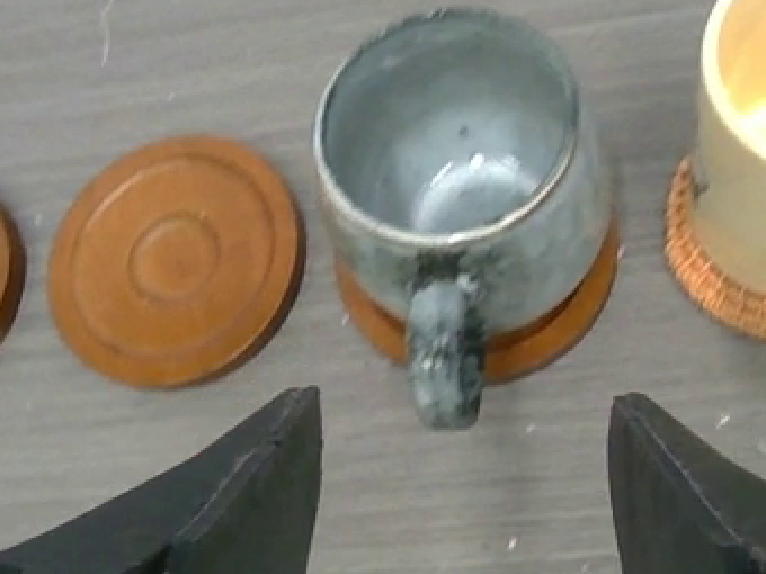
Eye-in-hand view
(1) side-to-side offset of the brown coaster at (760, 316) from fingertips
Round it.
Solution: right 10 centimeters
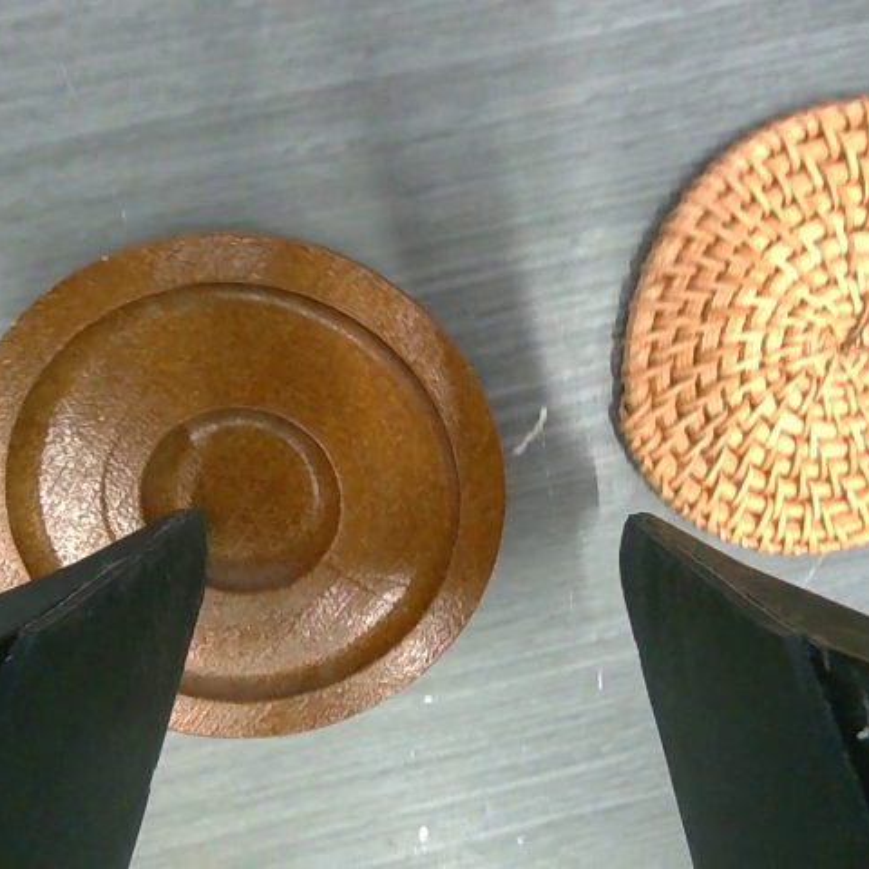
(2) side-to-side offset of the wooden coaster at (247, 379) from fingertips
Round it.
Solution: left 3 centimeters
